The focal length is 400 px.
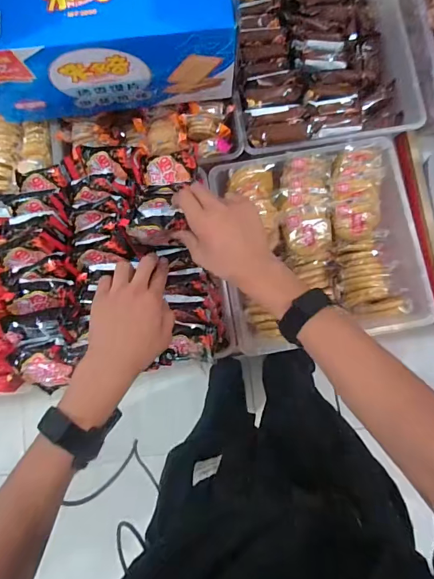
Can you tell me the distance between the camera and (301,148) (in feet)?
1.932

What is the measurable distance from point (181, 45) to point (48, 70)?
0.168 meters

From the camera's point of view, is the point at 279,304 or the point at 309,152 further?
the point at 309,152

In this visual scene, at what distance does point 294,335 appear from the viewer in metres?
0.400

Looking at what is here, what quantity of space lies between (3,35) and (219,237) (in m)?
0.340

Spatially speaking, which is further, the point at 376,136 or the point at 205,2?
the point at 376,136

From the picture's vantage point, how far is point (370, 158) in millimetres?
589

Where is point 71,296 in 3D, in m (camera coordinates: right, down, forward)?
(-0.189, 0.005, 0.519)

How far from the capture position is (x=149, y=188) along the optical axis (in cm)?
52.0

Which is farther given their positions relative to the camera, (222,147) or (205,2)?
(222,147)

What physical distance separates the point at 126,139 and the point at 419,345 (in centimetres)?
123.4

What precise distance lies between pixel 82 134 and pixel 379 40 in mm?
520

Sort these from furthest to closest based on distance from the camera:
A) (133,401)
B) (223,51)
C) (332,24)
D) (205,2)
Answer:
(133,401), (332,24), (223,51), (205,2)

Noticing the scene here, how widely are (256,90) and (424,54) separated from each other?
0.262 meters

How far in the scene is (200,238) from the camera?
43.8 cm

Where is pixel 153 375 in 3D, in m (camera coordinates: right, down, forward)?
(-0.216, 0.277, 1.413)

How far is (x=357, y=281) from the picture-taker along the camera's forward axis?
65.5 centimetres

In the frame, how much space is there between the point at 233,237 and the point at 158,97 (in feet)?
0.945

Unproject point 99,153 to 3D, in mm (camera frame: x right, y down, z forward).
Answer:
(-162, -189, 524)

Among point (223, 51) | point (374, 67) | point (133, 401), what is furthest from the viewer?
point (133, 401)

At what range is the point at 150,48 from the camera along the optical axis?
1.447ft

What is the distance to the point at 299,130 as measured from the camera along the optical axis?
57.3 cm

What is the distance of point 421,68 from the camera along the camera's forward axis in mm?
573
